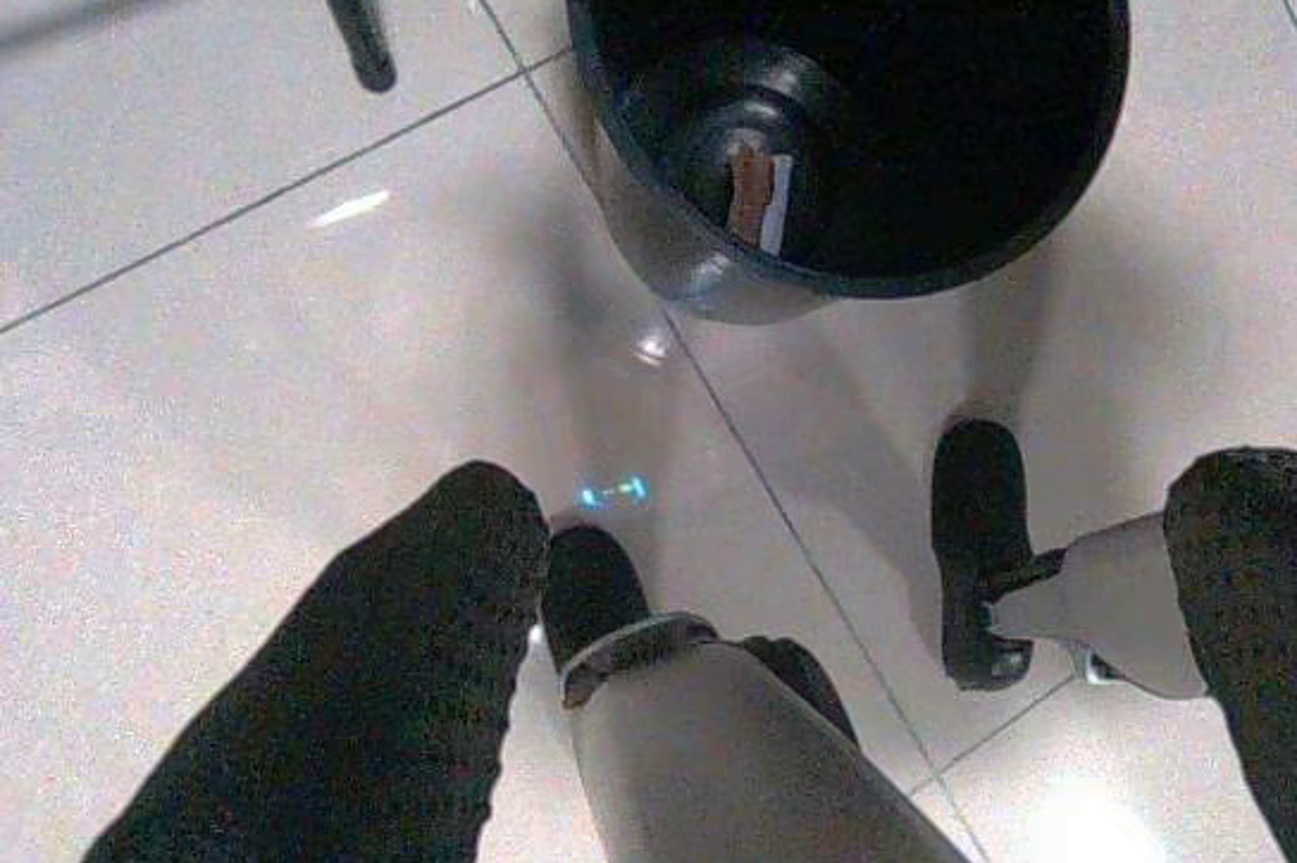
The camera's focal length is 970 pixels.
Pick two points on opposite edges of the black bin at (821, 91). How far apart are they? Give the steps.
Real size ≈ 23.7 cm
Endpoints: (590, 91), (1121, 91)
Size in the image = 1121 - 590 = 531 px
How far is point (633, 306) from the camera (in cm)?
63.3
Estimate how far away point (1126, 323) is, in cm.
70.1
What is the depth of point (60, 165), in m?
0.560
